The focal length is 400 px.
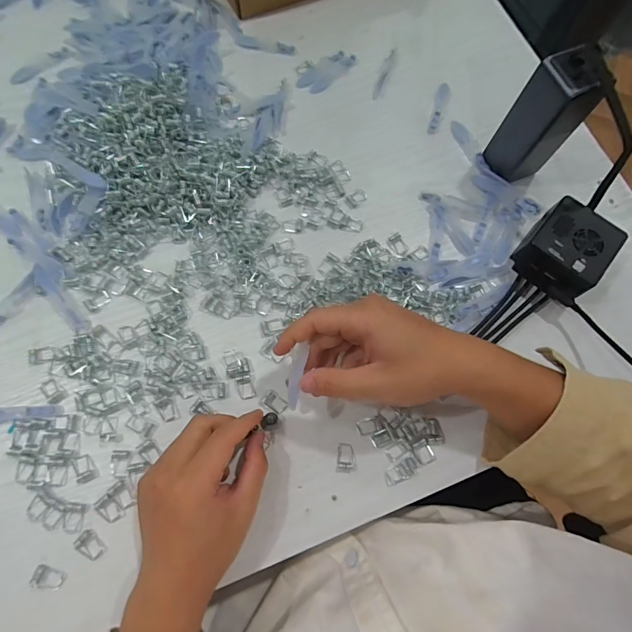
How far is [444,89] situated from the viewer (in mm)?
497

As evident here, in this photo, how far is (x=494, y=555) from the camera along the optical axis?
1.051ft

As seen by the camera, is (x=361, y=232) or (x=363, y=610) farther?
(x=361, y=232)

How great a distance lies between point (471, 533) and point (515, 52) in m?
0.579

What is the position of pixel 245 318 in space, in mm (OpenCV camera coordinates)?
(-71, 2, 400)

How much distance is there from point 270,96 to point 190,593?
0.505 metres

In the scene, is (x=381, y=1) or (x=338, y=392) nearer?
(x=338, y=392)

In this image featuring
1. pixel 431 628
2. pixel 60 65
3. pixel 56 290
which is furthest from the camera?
pixel 60 65

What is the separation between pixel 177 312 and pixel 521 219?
0.385 meters

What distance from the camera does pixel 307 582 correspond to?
38.6 cm

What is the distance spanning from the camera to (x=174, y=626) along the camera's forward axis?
0.918 feet

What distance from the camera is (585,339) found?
1.338 feet

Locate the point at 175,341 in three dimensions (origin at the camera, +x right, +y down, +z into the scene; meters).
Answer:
(-0.138, 0.025, 0.387)

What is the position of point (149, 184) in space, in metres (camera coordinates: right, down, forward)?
(-0.174, -0.138, 0.415)

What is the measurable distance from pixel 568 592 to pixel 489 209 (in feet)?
1.164

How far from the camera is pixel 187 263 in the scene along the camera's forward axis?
413 millimetres

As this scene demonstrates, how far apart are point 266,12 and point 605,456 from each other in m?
0.634

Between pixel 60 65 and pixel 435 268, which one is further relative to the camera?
pixel 60 65

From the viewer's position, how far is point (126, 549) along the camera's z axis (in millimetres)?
337

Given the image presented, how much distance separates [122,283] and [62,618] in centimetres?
28.9

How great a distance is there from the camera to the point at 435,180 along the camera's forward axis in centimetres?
46.5

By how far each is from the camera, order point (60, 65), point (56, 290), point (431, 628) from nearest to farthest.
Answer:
point (431, 628), point (56, 290), point (60, 65)

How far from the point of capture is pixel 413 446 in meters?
0.364
